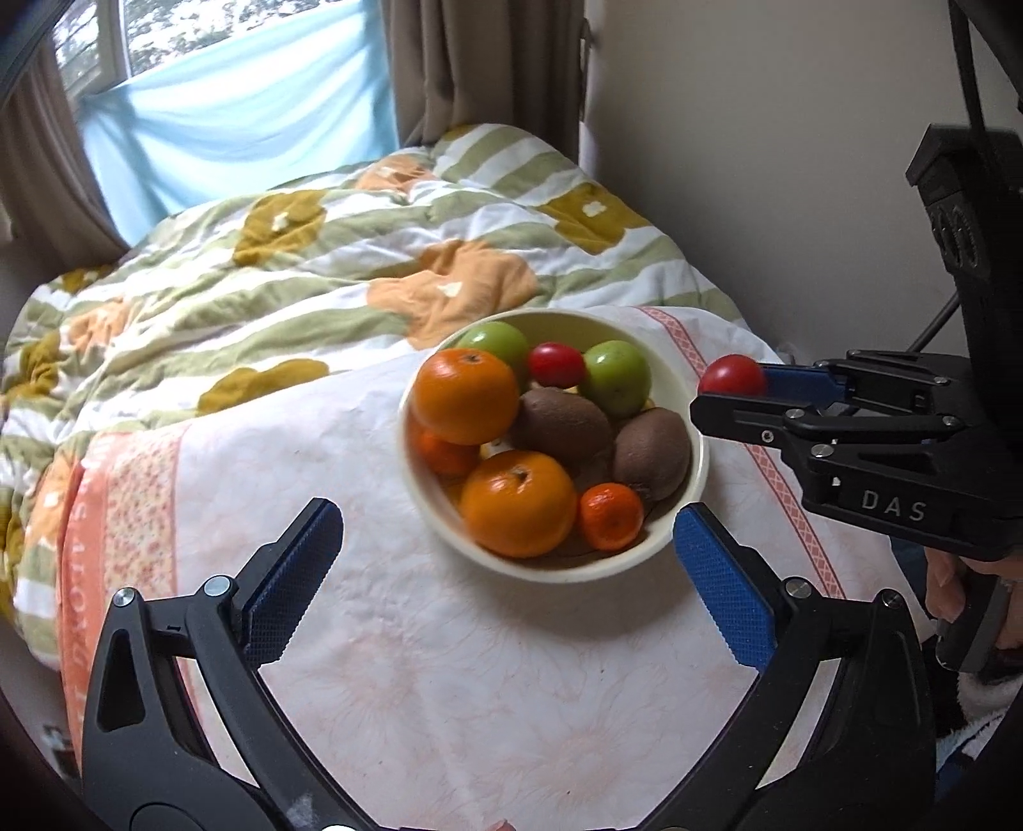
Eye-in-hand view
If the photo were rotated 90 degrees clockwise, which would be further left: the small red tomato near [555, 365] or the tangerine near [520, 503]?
the tangerine
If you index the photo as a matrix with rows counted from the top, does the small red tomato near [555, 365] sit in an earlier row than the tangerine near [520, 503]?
yes
